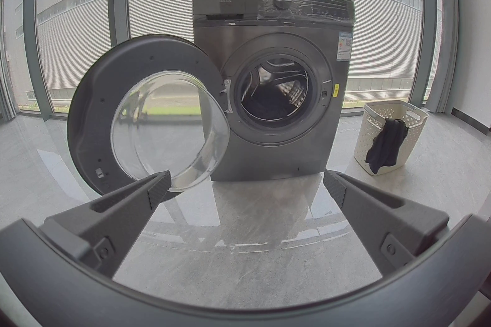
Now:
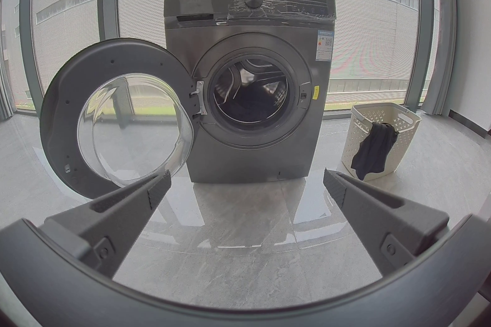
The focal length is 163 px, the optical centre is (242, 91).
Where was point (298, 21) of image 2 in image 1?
[322, 23]
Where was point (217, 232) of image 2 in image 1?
[242, 229]
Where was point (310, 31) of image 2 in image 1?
[332, 33]
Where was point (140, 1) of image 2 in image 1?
[152, 0]
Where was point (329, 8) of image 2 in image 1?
[349, 12]
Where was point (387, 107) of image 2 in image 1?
[396, 104]
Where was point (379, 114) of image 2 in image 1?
[388, 111]
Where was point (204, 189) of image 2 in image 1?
[225, 187]
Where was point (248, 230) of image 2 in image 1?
[272, 225]
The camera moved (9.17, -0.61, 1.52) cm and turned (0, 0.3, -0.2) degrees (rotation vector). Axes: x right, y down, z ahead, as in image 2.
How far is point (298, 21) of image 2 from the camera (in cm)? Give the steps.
In image 1: (322, 23)
Lens distortion: too large to triangulate
Depth ~ 49.3 cm
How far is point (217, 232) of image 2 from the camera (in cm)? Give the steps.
In image 1: (242, 229)
Lens distortion: too large to triangulate
Depth ~ 50.4 cm
